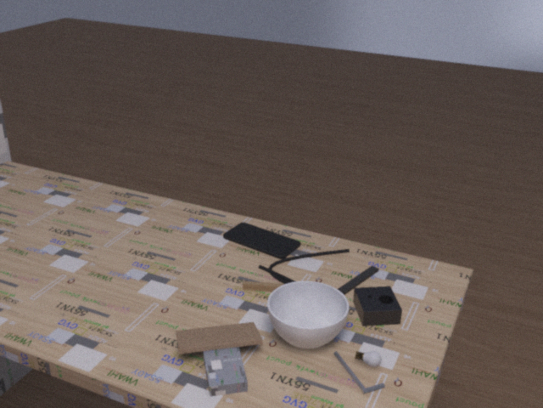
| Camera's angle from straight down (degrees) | 64 |
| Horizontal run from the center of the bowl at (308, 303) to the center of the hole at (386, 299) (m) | 0.137 |
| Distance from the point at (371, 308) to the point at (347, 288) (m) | 0.093 |
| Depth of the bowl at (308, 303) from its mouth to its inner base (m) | 0.047 |
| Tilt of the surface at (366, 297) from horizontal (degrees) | 1 |
